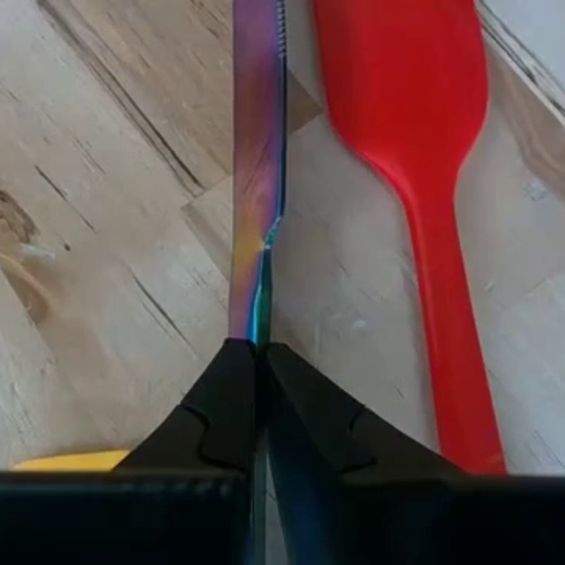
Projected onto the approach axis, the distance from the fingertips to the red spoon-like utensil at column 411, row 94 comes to 0.9 inches.
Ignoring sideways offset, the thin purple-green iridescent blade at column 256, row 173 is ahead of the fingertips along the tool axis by 0.6 inches.
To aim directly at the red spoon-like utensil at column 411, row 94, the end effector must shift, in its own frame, up.
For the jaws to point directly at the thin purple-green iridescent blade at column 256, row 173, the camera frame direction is up.
